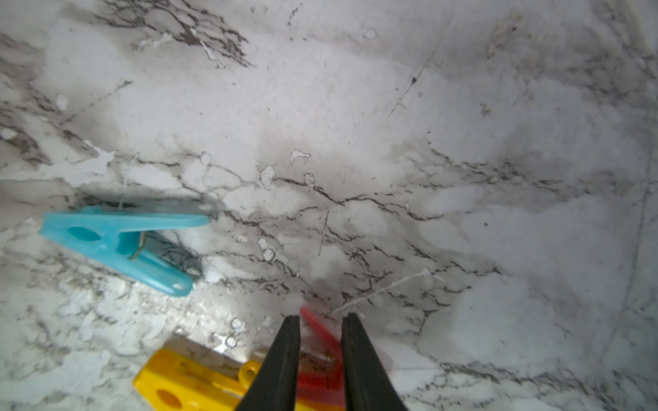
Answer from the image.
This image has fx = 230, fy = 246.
Input: If the yellow clothespin at (185,384) were stacked directly on top of the red clothespin at (320,334), which way would the yellow clothespin at (185,384) have to shift sideways in the image: right or left?
Output: right
Input: With the camera turned upside down around its lens axis, which side of the yellow clothespin at (185,384) would the red clothespin at (320,334) be on, right or left?
Output: left
